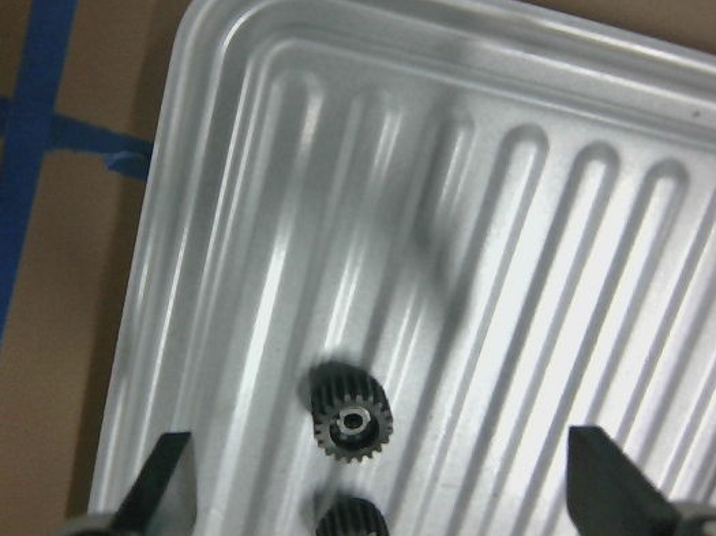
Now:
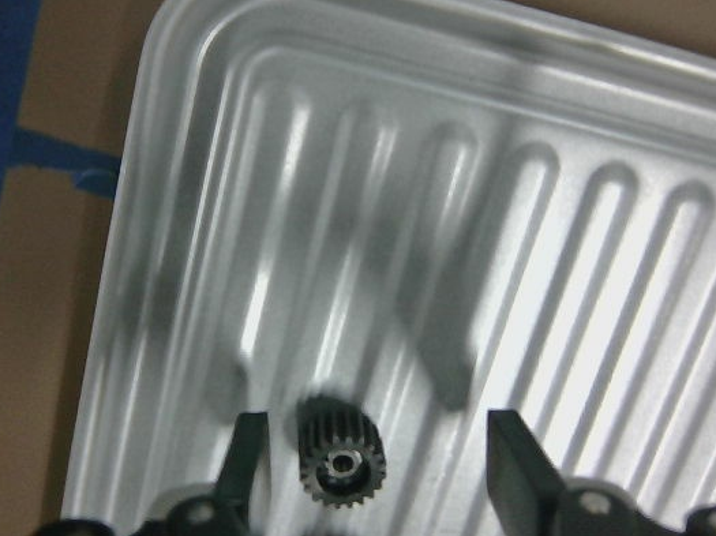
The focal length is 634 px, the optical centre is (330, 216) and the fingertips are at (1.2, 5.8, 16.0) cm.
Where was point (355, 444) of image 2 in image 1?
[364, 402]
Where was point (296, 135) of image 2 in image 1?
[310, 119]
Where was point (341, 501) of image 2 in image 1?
[352, 455]
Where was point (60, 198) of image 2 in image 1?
[94, 179]
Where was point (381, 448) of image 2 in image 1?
[388, 406]
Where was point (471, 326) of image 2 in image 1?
[469, 294]
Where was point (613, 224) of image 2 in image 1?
[597, 199]
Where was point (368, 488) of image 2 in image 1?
[377, 442]
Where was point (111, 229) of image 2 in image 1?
[143, 208]
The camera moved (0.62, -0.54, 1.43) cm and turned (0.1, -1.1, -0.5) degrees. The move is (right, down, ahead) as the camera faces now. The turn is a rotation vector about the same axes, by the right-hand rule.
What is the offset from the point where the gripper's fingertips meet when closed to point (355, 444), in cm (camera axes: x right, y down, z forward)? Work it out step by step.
In image 1: (364, 402)
Lens distortion: small
With the camera's turn undone = (364, 402) rotated by (-0.1, 1.1, 0.5) degrees = (375, 404)
Disparity in y = 404 − 444 = -40 px
Pixels from centre = 404 − 216 = 188 px
Depth = (focal length × move down − pixels from centre × move ahead) ÷ disparity = (634 × (-0.54) − 188 × 1.43) ÷ (-40) = (-342.36 − 268.84) ÷ (-40) = -611.2 ÷ (-40) = 15.3 cm
Right of the camera = (x − centre x) × depth ÷ focal length = (355 − 330) × 15.3 ÷ 634 = 0.6 cm
Down from the camera = (y − centre y) × depth ÷ focal length = (444 − 216) × 15.3 ÷ 634 = 5.5 cm
From the fingertips = (right, down, depth) − fingertips = (0.6, 5.5, 15.3) − (1.2, 5.8, 16.0) = (-0.6, -0.3, -0.7) cm
Between the fingers? yes
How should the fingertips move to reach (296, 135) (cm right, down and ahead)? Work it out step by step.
In image 1: (310, 119)
Lens distortion: small
With the camera's turn undone = (310, 119) rotated by (-0.1, 1.1, 0.5) degrees = (323, 120)
Disparity in x = 323 − 296 = 27 px
Pixels from centre = 323 − 330 = -7 px
Depth = (focal length × move right − pixels from centre × move ahead) ÷ disparity = (634 × 0.62 − (-7) × 1.43) ÷ 27 = (393.08 − (-10.01)) ÷ 27 = 403.09 ÷ 27 = 14.9 cm
Right of the camera = (x − centre x) × depth ÷ focal length = (296 − 330) × 14.9 ÷ 634 = -0.8 cm
Down from the camera = (y − centre y) × depth ÷ focal length = (135 − 216) × 14.9 ÷ 634 = -1.9 cm
From the fingertips = (right, down, depth) − fingertips = (-0.8, -1.9, 14.9) − (1.2, 5.8, 16.0) = (-2.0, -7.7, -1.1) cm
Between the fingers? no
